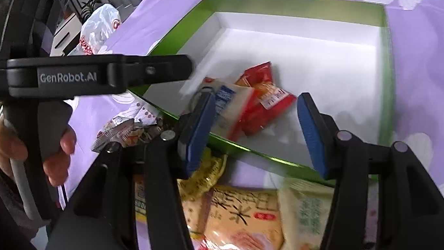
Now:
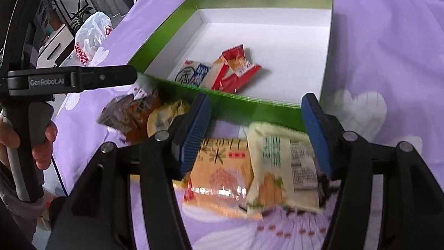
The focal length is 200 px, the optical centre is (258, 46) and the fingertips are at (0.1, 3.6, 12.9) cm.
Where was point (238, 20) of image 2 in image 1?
[264, 29]
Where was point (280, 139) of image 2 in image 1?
[320, 202]
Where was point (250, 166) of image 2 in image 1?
[280, 231]
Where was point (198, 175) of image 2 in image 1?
[215, 233]
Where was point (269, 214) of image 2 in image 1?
out of view
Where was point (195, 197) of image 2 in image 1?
out of view
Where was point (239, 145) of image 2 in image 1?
[268, 204]
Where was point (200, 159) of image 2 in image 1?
[218, 215]
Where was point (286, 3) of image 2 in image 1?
[327, 14]
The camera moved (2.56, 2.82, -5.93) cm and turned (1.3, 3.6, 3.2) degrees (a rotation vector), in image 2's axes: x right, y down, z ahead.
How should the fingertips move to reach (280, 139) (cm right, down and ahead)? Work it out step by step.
Same point in image 1: (320, 202)
Lens distortion: too large to triangulate
Estimated depth: about 16.9 cm
Right of the camera: about 2.0 cm
Down from the camera: about 8.5 cm
From the fingertips = (right, down, depth) - fingertips = (2.0, 8.5, 16.9) - (0.1, 3.6, 12.9) = (1.9, 4.9, 4.0) cm
If I closed now, would that point be between the fingertips? no
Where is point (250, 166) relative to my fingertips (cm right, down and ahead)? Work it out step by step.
Same point in image 1: (280, 231)
Lens distortion: too large to triangulate
Estimated depth: about 15.6 cm
Right of the camera: about -0.7 cm
Down from the camera: about 10.7 cm
From the fingertips = (right, down, depth) - fingertips = (-0.7, 10.7, 15.6) - (0.1, 3.6, 12.9) = (-0.8, 7.1, 2.7) cm
If I closed now, would that point be between the fingertips? no
